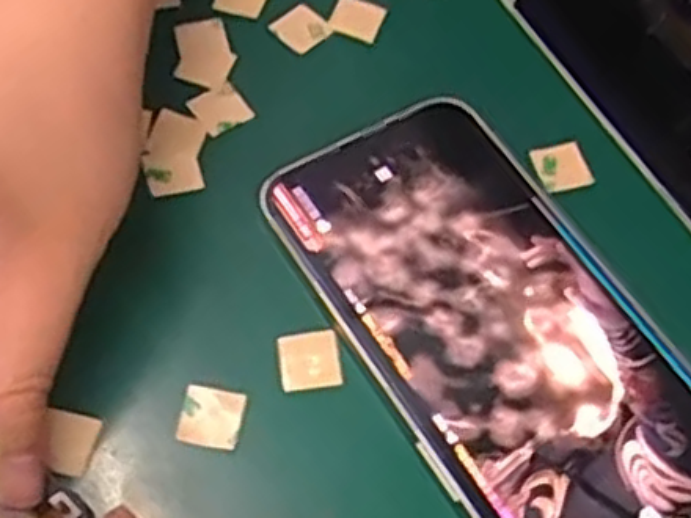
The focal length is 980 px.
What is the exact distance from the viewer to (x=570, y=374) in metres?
0.25

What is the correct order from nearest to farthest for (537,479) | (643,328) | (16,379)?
(16,379), (537,479), (643,328)

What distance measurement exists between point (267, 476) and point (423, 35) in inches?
5.94

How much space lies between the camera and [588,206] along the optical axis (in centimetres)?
29.1

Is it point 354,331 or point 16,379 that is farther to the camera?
point 354,331

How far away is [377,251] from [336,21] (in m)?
0.09

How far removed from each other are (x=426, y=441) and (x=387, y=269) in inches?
1.90

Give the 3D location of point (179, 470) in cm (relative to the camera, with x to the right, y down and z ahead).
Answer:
(-4.1, 5.2, 24.1)

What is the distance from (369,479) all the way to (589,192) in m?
0.11

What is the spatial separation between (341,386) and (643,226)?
0.10 meters

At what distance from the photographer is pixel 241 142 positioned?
0.29 metres

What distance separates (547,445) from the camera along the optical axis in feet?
0.79

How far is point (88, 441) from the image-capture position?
243mm

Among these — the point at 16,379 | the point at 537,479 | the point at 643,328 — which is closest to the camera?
the point at 16,379

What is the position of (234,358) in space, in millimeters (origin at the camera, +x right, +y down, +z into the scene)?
(-29, 26, 257)

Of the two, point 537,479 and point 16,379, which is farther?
point 537,479

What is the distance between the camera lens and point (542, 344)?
0.26m

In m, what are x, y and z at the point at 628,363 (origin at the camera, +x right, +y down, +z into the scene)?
(0.073, 0.027, 0.255)

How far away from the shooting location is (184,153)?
0.29 metres

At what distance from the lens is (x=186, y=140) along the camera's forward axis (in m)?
0.29

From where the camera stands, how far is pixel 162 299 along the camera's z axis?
266 millimetres

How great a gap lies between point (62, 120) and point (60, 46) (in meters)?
0.02

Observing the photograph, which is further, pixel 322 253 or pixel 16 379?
pixel 322 253
